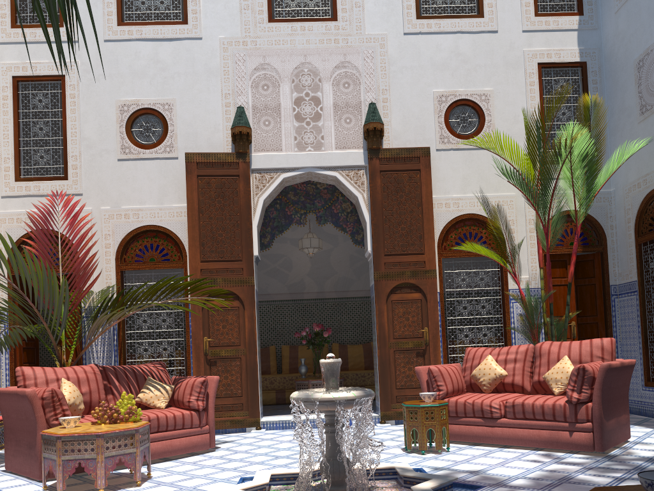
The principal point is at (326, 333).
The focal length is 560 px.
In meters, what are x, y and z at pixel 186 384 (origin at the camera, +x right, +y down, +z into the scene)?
(-1.02, 0.37, 4.06)

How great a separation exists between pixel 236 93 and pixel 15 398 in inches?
132

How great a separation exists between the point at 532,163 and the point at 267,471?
328 cm

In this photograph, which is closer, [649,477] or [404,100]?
[649,477]

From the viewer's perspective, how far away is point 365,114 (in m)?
5.19

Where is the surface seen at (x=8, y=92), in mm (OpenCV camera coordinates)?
(-2893, -2193, 5083)

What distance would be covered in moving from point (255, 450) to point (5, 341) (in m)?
2.45

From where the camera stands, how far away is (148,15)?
24.4ft

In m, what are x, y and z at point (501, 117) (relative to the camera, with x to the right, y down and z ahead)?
(1.63, -2.03, 5.25)

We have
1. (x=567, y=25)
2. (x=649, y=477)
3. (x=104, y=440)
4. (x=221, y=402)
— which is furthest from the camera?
(x=567, y=25)

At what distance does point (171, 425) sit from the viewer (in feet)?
12.6

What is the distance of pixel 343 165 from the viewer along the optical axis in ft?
16.9

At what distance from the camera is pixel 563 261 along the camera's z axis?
5248 millimetres

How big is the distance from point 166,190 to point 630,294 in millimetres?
4301

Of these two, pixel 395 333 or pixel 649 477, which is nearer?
pixel 649 477

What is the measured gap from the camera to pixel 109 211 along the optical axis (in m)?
5.08

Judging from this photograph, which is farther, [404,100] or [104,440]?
[404,100]

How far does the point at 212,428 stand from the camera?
4.10m

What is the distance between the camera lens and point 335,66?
520 centimetres

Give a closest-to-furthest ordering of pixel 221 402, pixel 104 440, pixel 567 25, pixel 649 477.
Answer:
pixel 649 477 → pixel 104 440 → pixel 221 402 → pixel 567 25

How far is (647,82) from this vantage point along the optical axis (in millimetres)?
4645

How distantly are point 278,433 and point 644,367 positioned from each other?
3.23 meters

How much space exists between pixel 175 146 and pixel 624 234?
4170mm
